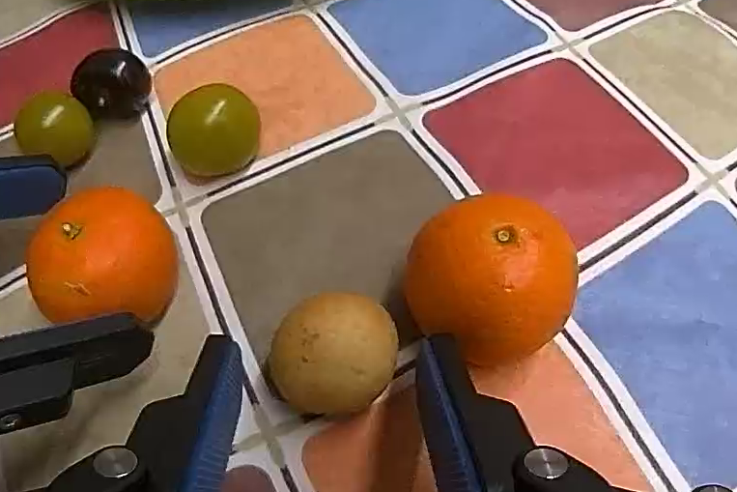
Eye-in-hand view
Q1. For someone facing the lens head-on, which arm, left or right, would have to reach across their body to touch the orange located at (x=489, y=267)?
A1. right

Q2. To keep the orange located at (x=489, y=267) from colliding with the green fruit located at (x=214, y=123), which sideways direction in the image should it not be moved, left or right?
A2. left

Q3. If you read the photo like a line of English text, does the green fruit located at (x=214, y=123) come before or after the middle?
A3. before

